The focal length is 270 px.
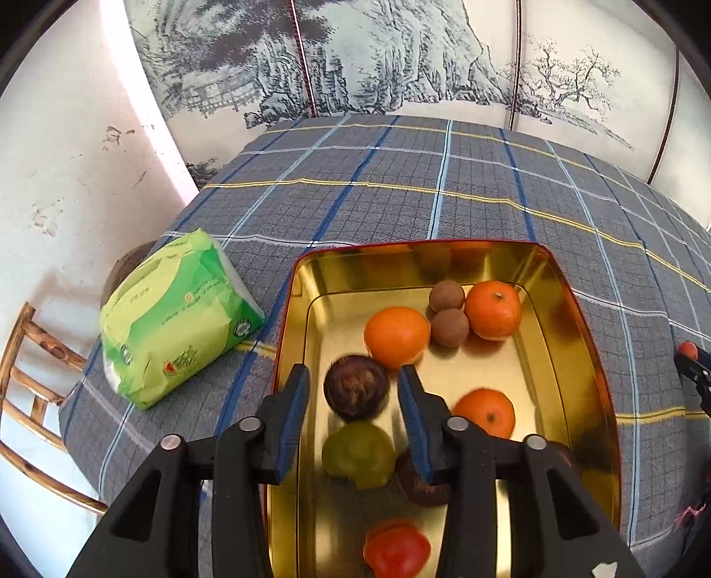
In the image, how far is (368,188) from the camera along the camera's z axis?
293 mm

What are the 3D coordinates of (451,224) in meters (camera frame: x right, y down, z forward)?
(0.094, -0.074, 0.245)

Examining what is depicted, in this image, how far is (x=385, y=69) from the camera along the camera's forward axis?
448 millimetres

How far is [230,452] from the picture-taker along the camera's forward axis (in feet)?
0.193

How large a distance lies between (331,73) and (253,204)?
0.446 m

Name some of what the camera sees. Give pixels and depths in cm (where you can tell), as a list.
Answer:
- dark purple fruit (356, 392): 13.9 cm
- red tomato (397, 549)
- gold-lined red tin (591, 338)
- green tissue pack (178, 318): 15.3 cm
- bamboo chair (27, 383)
- green fruit (359, 454): 11.4 cm

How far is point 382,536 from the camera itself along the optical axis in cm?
10.2

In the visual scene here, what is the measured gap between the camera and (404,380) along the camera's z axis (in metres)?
0.102

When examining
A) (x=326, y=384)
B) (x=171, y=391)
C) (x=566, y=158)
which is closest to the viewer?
(x=326, y=384)

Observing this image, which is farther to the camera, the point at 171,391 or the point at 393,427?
the point at 171,391

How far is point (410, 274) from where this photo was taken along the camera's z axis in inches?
7.35

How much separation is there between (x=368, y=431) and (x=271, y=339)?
0.325ft

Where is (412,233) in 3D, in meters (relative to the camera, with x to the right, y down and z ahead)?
(0.054, -0.062, 0.241)

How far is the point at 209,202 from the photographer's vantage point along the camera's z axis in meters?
0.328

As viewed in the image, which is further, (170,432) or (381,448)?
(170,432)

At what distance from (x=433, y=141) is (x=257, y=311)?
0.367 m

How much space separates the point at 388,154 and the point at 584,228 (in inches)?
10.94

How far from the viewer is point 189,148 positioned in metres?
0.662
